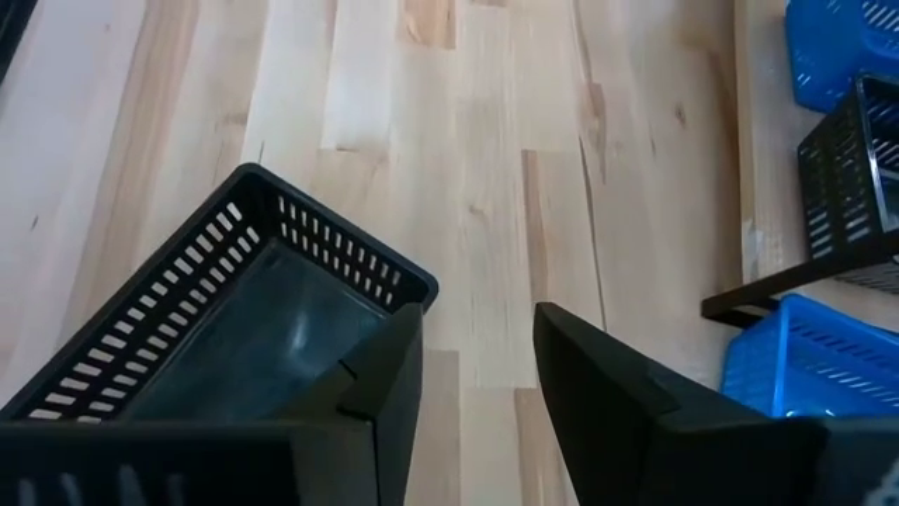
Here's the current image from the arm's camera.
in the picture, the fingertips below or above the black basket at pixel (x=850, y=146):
below
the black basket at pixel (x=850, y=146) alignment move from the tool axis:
right by 7.7 in, up by 0.9 in
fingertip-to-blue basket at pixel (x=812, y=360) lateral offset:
right by 7.8 in
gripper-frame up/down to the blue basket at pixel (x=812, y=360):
down by 3.7 in
